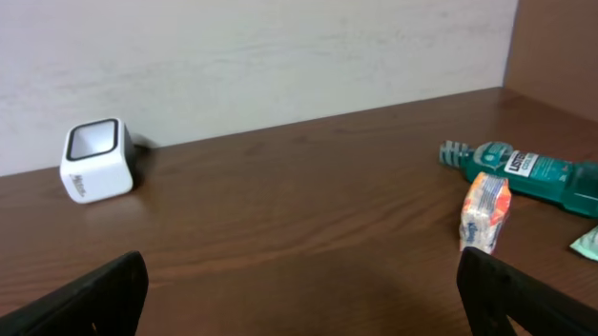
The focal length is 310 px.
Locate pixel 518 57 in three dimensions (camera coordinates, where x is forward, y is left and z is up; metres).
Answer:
(0.613, -0.437, 0.221)

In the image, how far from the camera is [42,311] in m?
0.062

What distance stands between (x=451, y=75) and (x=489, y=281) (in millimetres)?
653

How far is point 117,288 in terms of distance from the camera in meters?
0.078

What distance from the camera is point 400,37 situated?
57.9cm

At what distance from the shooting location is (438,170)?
0.429 metres

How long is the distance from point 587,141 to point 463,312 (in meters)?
0.381

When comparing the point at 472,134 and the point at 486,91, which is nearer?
the point at 472,134

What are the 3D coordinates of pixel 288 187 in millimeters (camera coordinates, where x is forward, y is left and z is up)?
(435, 15, -27)

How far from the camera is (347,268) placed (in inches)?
11.99

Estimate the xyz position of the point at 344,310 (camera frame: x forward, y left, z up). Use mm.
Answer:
(267, -39, -123)

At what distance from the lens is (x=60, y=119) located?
1.764ft

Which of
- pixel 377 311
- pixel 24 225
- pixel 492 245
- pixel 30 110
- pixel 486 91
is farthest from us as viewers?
pixel 486 91

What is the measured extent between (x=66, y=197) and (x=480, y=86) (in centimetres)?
81.0

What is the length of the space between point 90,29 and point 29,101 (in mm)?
168

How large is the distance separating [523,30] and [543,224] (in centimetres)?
45.7

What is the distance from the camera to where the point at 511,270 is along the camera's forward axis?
3.06 inches

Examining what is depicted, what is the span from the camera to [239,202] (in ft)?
1.376

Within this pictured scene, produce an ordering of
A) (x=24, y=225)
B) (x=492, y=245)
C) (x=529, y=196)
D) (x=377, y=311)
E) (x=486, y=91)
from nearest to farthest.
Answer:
(x=377, y=311)
(x=492, y=245)
(x=529, y=196)
(x=24, y=225)
(x=486, y=91)

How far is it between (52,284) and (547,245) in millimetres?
511

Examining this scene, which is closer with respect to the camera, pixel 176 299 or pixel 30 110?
pixel 176 299

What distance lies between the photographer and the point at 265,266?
1.049ft

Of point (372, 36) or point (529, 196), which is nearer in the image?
point (529, 196)
